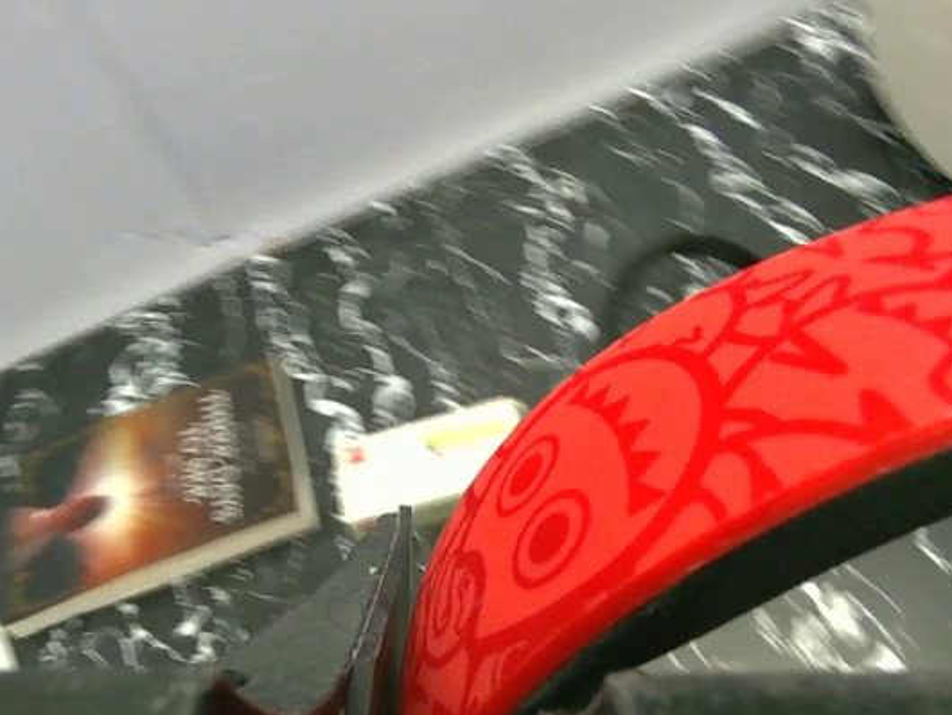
A ruler laid along the book at (166,493) would read about 222 millimeters.
The image puts the book at (166,493) at a depth of 514 millimeters.
